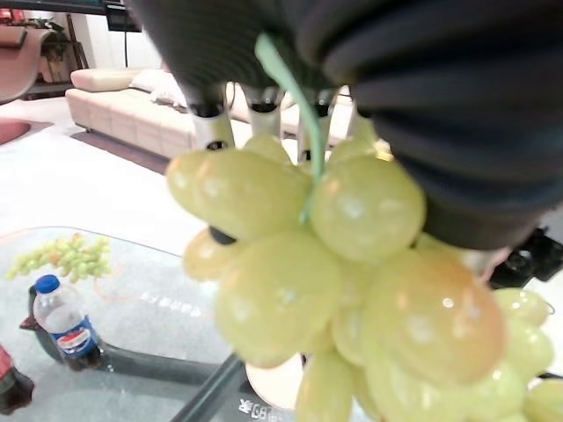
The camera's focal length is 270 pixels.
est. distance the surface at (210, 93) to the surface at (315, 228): 6.0 cm
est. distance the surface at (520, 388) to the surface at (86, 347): 65.3 cm
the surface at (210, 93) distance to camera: 9.3 cm
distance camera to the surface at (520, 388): 7.8 cm
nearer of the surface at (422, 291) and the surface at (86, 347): the surface at (422, 291)
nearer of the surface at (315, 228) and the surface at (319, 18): the surface at (319, 18)
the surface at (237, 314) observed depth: 7.2 cm
